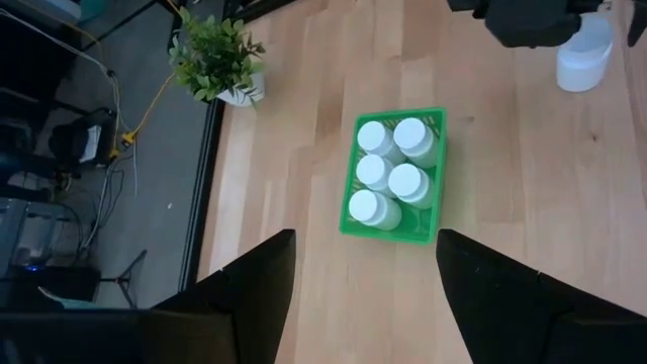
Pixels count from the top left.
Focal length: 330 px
Of the cap near (405, 177) and the green basket near (417, 228), which is smaller once you account for perspective? the cap
Does the bottle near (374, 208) span less than 0.028 meters in width? Return a boolean. false
